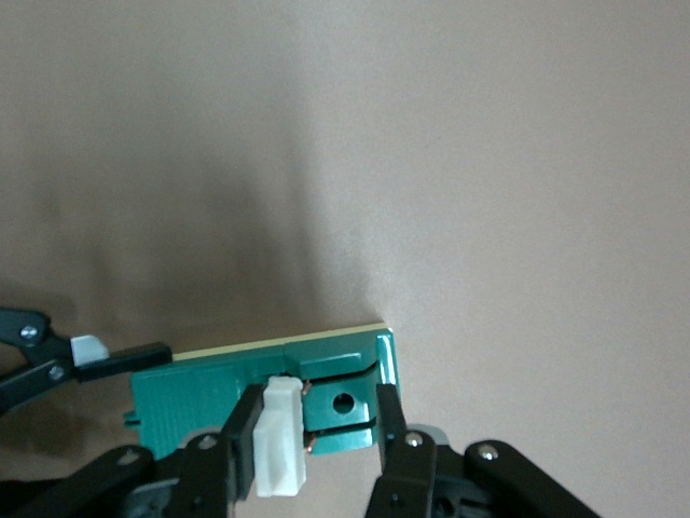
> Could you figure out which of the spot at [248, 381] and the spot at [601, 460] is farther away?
The spot at [601, 460]
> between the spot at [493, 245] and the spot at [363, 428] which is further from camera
The spot at [493, 245]
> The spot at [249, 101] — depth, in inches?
Roughly 8.2 in
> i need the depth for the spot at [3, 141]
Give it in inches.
Roughly 7.7 in
